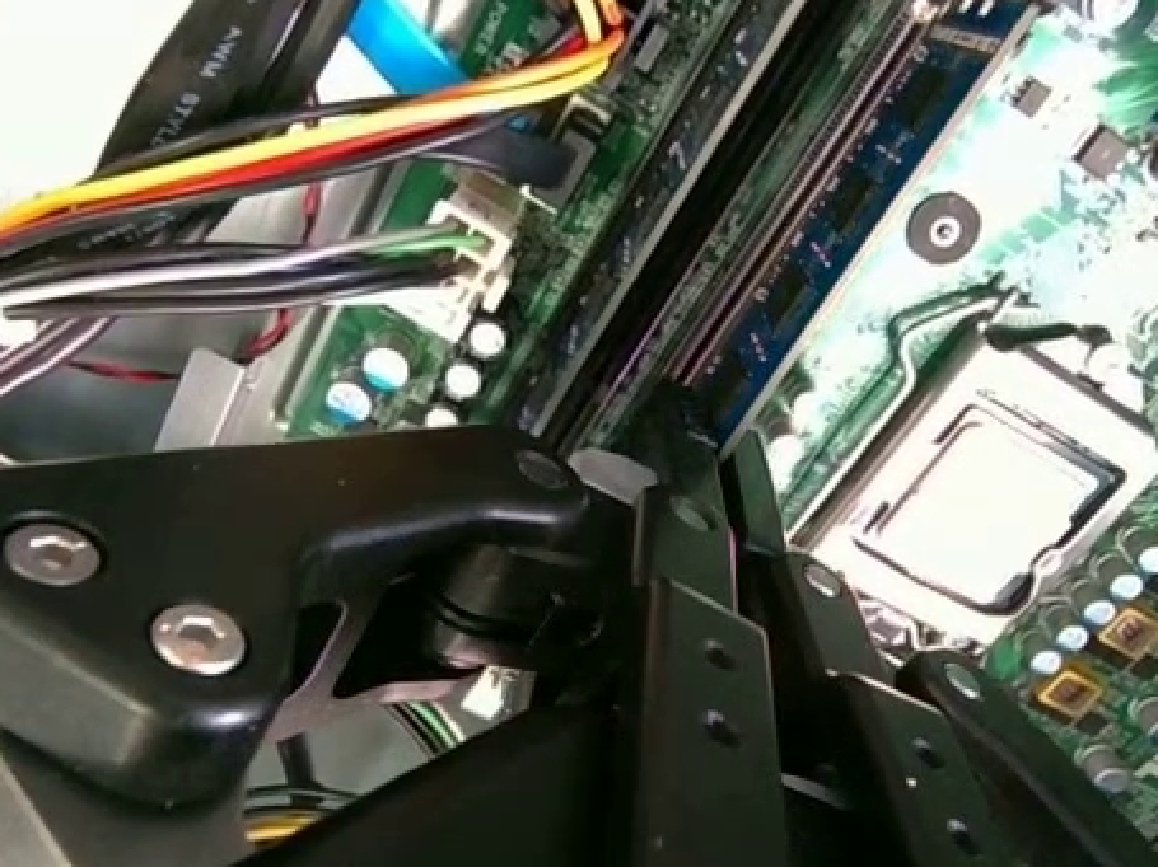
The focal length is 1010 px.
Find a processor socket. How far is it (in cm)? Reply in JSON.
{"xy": [1004, 469], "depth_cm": 18.2}
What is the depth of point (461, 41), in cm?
15.1
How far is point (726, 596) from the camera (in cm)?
11.7
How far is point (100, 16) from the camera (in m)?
0.166
